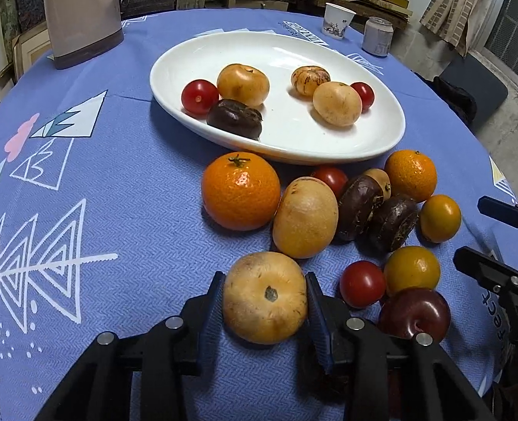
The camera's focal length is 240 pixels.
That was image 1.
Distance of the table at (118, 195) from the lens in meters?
0.146

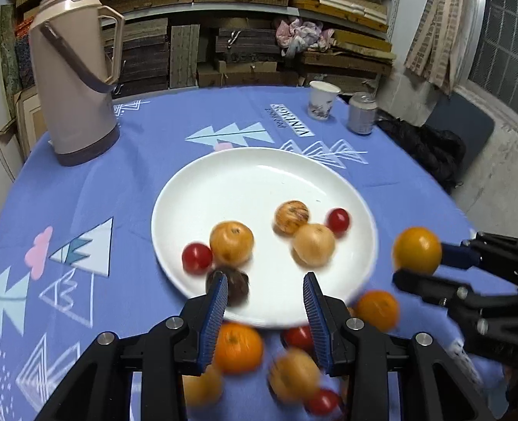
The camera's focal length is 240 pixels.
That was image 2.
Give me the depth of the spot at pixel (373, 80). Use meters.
1.412

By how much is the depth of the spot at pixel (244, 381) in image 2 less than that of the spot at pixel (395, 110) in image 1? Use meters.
0.038

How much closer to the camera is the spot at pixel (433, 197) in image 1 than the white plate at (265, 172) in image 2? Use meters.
0.197

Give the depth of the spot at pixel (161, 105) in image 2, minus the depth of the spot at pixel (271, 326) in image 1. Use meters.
0.428

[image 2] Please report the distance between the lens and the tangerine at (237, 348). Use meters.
0.158

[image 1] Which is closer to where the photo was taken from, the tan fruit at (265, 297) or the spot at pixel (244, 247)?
tan fruit at (265, 297)

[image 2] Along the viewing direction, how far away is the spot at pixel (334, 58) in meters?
1.184

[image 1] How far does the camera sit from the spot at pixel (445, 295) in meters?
0.133

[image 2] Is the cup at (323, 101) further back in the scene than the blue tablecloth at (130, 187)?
Yep

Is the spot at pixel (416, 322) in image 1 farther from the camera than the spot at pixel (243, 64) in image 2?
Nope

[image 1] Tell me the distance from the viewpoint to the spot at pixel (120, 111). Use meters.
0.195

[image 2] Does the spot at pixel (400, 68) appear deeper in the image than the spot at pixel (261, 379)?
Yep

